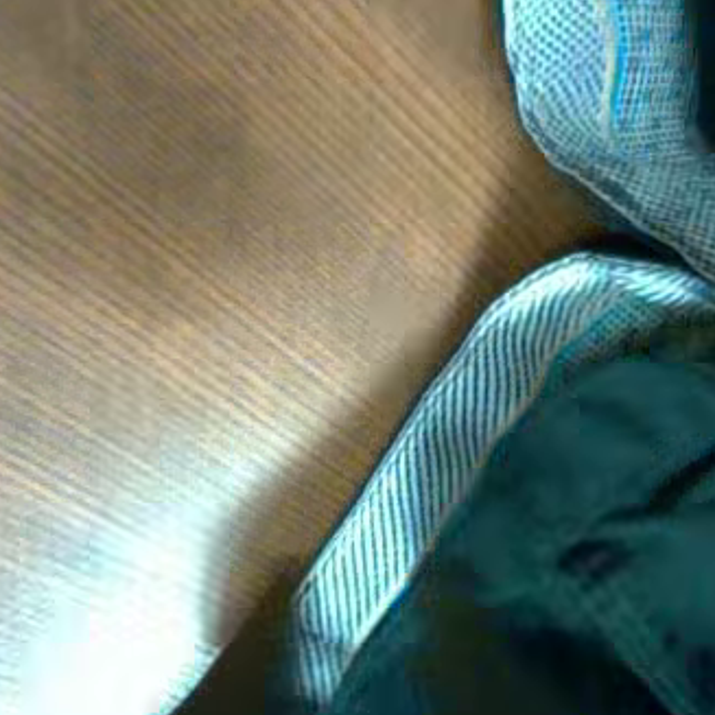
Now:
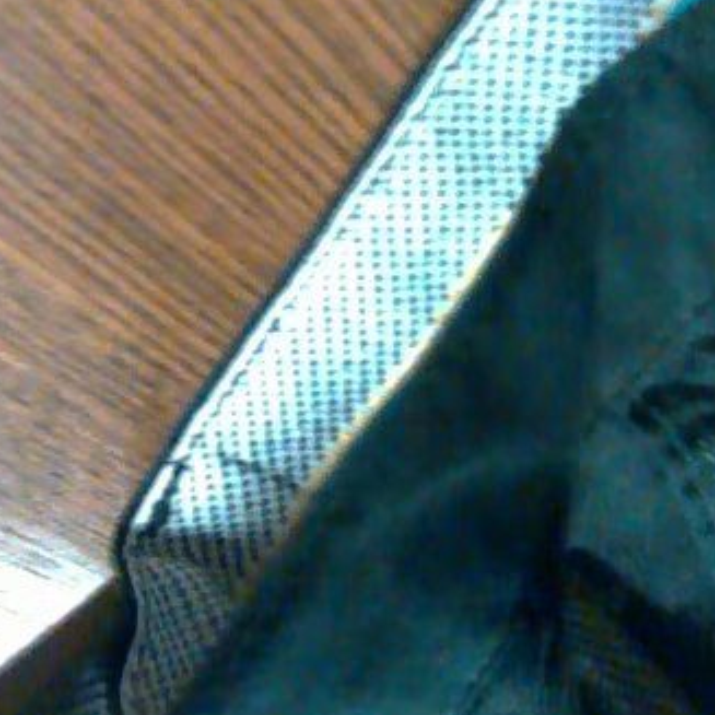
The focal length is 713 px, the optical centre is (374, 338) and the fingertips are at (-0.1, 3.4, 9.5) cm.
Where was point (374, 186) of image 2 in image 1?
[389, 470]
